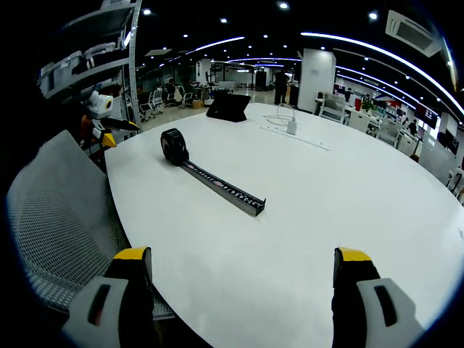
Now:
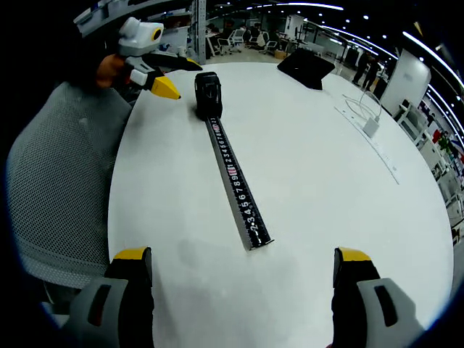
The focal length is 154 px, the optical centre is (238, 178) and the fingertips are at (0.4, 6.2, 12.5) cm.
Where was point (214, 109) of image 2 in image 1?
[182, 156]
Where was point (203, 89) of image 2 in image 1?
[173, 141]
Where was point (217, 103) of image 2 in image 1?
[183, 150]
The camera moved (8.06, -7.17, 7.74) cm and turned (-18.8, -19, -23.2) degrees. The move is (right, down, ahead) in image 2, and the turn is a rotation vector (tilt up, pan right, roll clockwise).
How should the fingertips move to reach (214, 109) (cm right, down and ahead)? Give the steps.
Same point in image 1: (182, 156)
Lens distortion: small
Without the rotation = (182, 156) rotated by (18.8, 19, 23.2) degrees = (256, 91)
Parallax in x = 256 - 214 = 42 px
Pixels from centre = 256 - 238 = 18 px
Depth = (focal length * move right - pixels from centre * move ahead) / parallax = (154 * 8.06 - 18 * 7.74) / 42 = (1241.24 - 139.32) / 42 = 1101.92 / 42 = 26.2 cm
Right of the camera ≈ -4.4 cm
Down from the camera ≈ -12.6 cm
Offset = (right, down, depth) - fingertips = (-4.4, -12.6, 26.2) - (0.4, 6.2, 12.5) = (-4.8, -18.8, 13.7) cm
Between the fingers? no
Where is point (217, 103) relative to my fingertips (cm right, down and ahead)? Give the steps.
Same point in image 1: (183, 150)
Lens distortion: small
Without the rotation = (183, 150) rotated by (18.8, 19, 23.2) degrees = (259, 85)
Parallax in x = 259 - 217 = 42 px
Pixels from centre = 259 - 238 = 21 px
Depth = (focal length * move right - pixels from centre * move ahead) / parallax = (154 * 8.06 - 21 * 7.74) / 42 = (1241.24 - 162.54) / 42 = 1078.7 / 42 = 25.7 cm
Right of the camera ≈ -3.7 cm
Down from the camera ≈ -13.7 cm
Offset = (right, down, depth) - fingertips = (-3.7, -13.7, 25.7) - (0.4, 6.2, 12.5) = (-4.1, -19.9, 13.2) cm
Between the fingers? no
